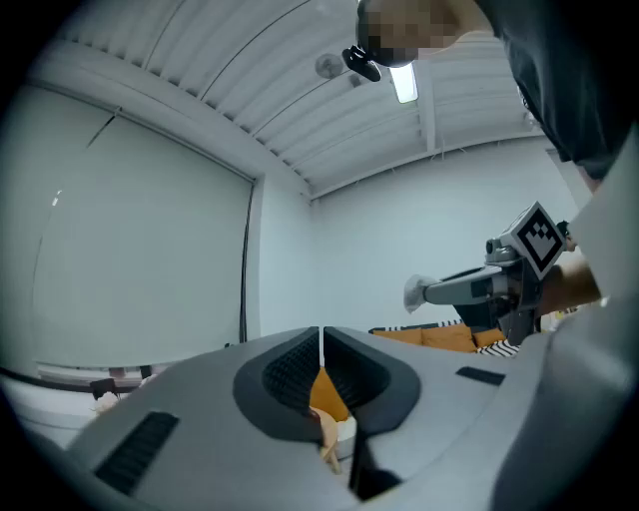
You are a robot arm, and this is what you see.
camera-nearest of the spot at (354,188) and the spot at (275,175): The spot at (275,175).
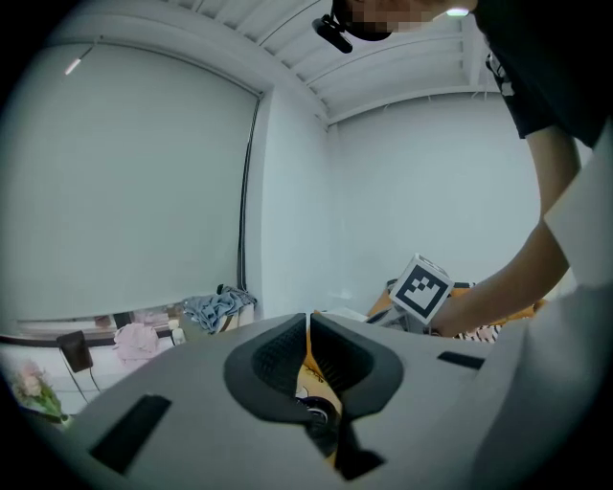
camera-nearest of the spot at (420,199) and the spot at (381,184): The spot at (420,199).
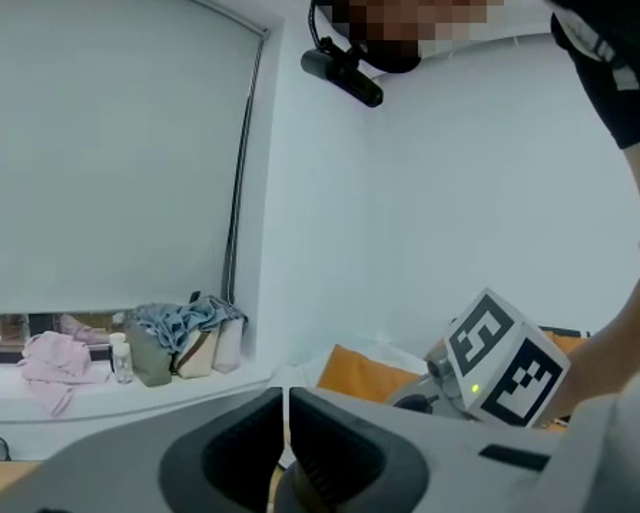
camera-nearest of the spot at (450,410) and the spot at (254,119): The spot at (450,410).
